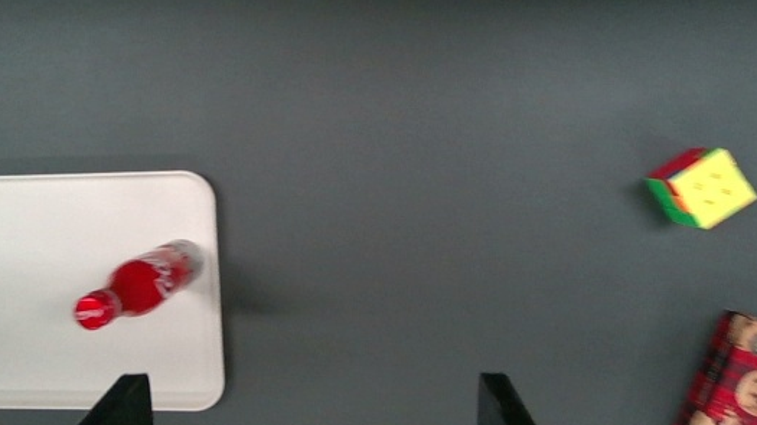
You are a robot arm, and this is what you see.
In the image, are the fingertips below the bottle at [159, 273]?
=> Yes
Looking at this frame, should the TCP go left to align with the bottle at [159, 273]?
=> Yes
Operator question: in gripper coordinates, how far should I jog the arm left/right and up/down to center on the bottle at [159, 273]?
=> 16.0 cm to the left, then 6.3 cm down
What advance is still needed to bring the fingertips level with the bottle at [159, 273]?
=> Around 34.3 cm
